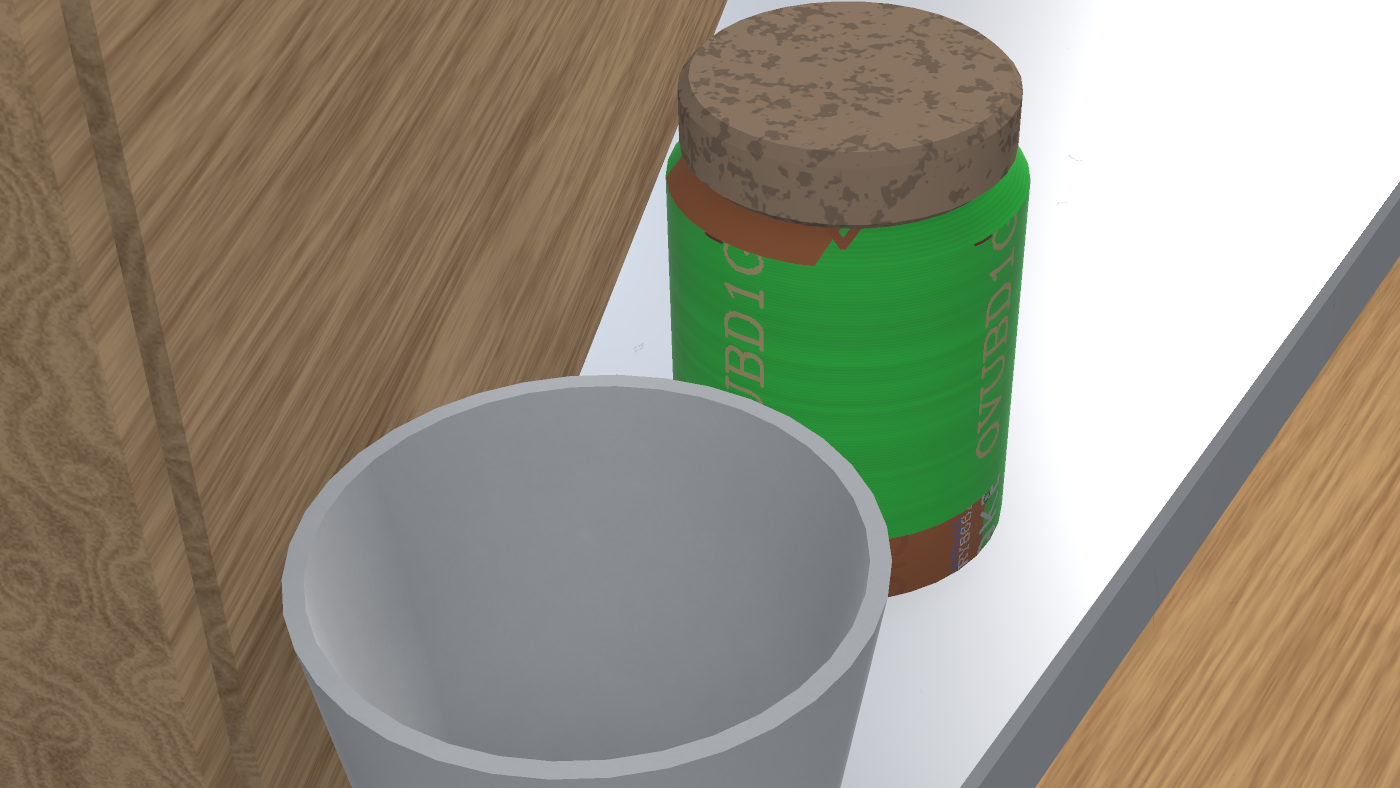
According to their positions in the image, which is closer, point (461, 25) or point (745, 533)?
point (745, 533)

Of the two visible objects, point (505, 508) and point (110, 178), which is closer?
point (110, 178)

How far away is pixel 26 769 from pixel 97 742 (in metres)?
0.01

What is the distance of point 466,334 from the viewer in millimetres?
364

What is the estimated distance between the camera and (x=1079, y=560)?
1.326ft

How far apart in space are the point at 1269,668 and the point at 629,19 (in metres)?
1.09

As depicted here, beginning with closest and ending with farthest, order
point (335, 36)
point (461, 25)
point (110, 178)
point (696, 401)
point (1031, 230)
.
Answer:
point (110, 178)
point (335, 36)
point (696, 401)
point (461, 25)
point (1031, 230)

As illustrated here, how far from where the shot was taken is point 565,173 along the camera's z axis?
42.8 centimetres

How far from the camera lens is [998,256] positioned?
13.96 inches

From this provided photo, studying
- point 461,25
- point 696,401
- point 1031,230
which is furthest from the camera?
point 1031,230

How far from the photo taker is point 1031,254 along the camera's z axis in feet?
1.63

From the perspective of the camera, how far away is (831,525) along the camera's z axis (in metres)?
0.29

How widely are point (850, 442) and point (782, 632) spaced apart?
2.36 inches

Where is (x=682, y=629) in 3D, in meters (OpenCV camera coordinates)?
(-0.003, 0.038, 0.328)

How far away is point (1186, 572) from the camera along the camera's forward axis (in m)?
1.53

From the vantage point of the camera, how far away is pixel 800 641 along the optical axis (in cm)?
30.9

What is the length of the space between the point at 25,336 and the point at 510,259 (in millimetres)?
167

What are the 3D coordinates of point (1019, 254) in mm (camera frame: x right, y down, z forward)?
(58, -25, 365)

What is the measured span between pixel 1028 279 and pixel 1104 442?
0.07 meters

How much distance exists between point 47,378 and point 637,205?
28.5 cm

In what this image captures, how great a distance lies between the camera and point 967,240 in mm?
347

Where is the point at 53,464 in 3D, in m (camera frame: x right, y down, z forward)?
(-0.077, 0.008, 0.240)

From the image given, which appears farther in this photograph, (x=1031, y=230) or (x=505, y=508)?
(x=1031, y=230)
